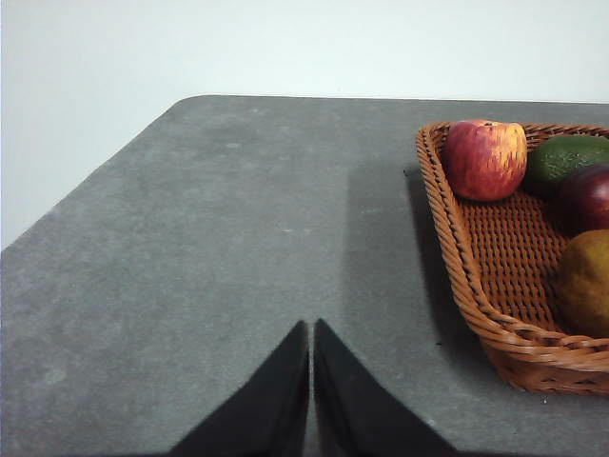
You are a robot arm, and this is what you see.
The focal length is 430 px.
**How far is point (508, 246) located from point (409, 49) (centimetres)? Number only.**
43.4

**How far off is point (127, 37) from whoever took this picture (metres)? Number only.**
0.678

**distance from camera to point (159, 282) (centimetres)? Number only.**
31.7

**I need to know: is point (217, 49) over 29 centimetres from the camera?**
yes

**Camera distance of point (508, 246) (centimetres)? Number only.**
33.5

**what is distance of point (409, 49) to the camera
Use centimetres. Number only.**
66.2

